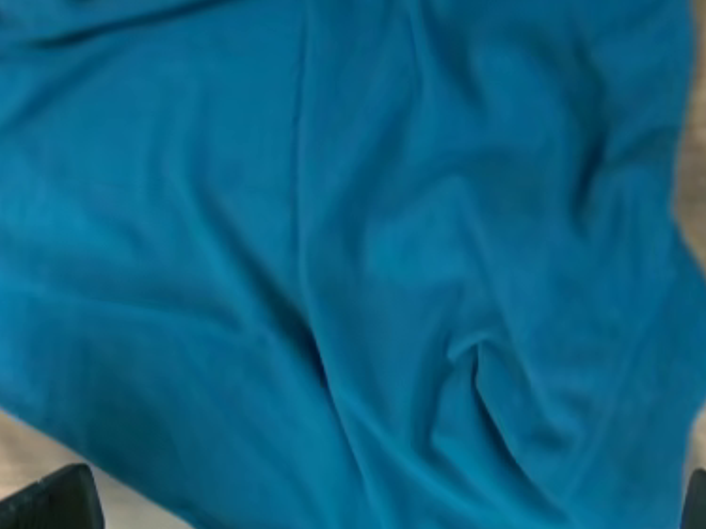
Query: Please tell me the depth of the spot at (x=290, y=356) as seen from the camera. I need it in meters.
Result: 0.429m
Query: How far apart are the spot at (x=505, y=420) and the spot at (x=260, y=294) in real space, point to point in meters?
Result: 0.192m
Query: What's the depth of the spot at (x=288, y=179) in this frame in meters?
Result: 0.425m
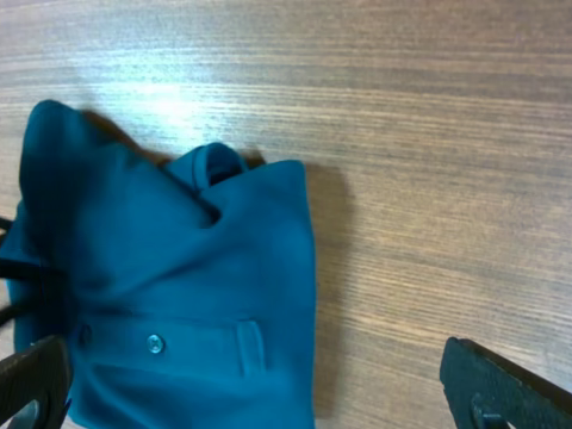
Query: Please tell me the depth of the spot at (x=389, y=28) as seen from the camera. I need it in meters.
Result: 0.230m
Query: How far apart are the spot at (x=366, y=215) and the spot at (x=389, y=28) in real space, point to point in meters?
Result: 0.112m
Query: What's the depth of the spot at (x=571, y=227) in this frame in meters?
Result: 0.215m
